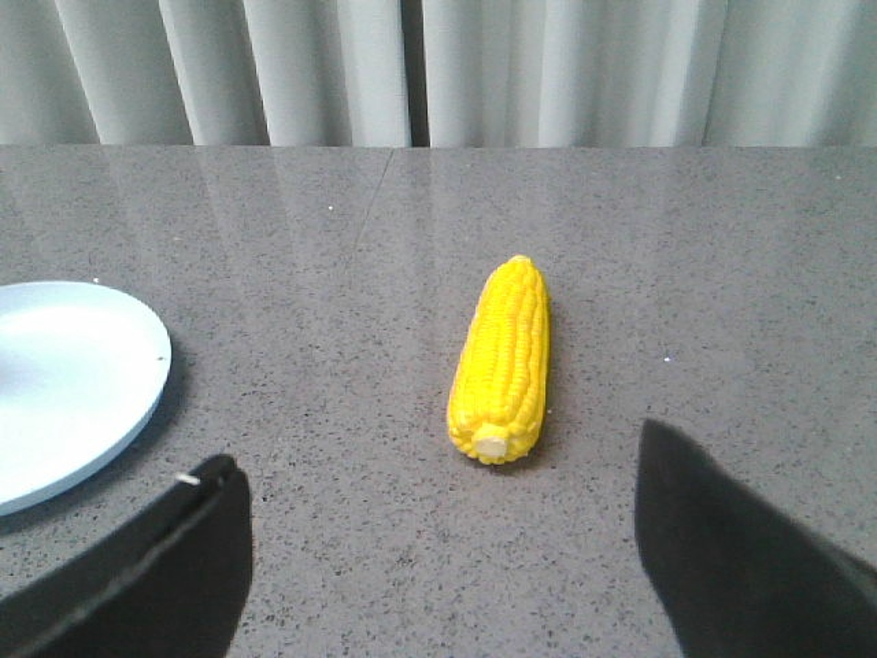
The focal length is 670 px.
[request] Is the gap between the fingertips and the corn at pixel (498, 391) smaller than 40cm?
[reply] yes
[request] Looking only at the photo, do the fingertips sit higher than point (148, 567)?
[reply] yes
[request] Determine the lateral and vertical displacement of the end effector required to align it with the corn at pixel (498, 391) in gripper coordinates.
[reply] right: 2.8cm, down: 8.6cm
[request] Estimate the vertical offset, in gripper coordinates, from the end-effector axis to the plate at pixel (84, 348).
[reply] down: 11.0cm
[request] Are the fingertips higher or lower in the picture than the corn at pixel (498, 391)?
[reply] lower
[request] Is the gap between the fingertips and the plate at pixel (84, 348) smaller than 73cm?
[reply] yes
